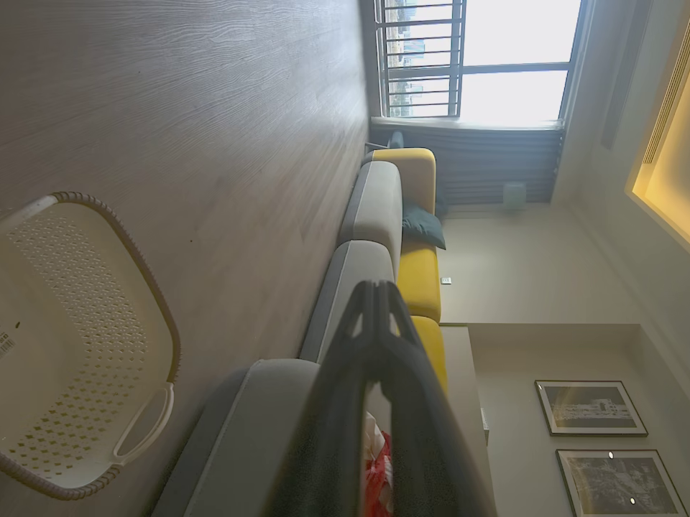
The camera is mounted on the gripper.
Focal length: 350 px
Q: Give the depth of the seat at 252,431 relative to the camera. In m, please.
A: About 0.700 m from the camera.
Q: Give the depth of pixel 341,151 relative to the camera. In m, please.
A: About 2.285 m from the camera.
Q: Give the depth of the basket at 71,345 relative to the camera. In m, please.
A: About 0.527 m from the camera.
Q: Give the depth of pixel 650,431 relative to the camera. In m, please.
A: About 1.869 m from the camera.
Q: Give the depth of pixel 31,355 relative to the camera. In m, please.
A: About 0.478 m from the camera.
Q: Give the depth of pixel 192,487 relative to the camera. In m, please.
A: About 0.635 m from the camera.
